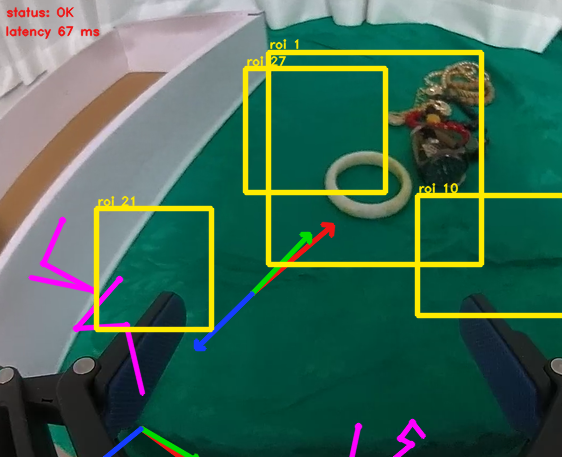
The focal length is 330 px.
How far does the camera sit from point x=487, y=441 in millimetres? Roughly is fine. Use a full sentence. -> The depth of point x=487, y=441 is 128 mm.
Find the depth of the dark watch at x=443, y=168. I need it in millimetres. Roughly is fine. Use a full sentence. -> From the lens, the dark watch at x=443, y=168 is about 236 mm away.
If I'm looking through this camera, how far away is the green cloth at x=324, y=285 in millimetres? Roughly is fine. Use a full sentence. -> The estimated depth of the green cloth at x=324, y=285 from the camera is 206 mm.
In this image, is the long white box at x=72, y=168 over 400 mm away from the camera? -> No.
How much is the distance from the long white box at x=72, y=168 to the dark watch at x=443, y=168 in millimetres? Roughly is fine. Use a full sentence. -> The straight-line distance between the long white box at x=72, y=168 and the dark watch at x=443, y=168 is 279 mm.
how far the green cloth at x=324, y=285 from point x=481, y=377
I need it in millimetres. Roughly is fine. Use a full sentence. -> The actual distance between the green cloth at x=324, y=285 and point x=481, y=377 is close to 115 mm.
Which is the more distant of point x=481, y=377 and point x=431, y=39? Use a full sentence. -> In terms of distance to the camera, between point x=481, y=377 and point x=431, y=39 the larger belongs to point x=431, y=39.
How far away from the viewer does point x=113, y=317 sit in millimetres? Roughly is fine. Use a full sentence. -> The photo places point x=113, y=317 at a depth of 217 mm.
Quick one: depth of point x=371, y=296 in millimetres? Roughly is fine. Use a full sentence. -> In this image, the depth of point x=371, y=296 is roughly 197 mm.
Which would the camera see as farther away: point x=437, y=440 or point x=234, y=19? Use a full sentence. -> Of point x=437, y=440 and point x=234, y=19, the more distant from the viewpoint is point x=234, y=19.
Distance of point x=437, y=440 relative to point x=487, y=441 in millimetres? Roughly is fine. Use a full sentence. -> Measured point to point, point x=487, y=441 and point x=437, y=440 are 32 mm apart.
